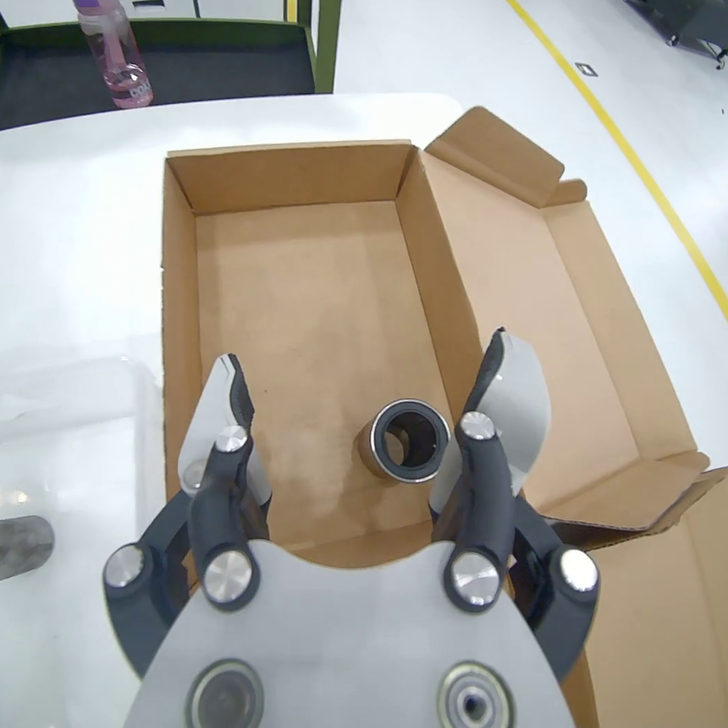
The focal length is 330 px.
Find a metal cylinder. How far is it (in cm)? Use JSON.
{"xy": [409, 456], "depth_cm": 25.7}
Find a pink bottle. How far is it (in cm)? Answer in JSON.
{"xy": [106, 29], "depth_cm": 46.8}
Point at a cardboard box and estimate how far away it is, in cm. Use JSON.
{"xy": [358, 274], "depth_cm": 31.3}
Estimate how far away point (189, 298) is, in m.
0.267
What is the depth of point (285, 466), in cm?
25.4
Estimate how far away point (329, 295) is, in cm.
30.3
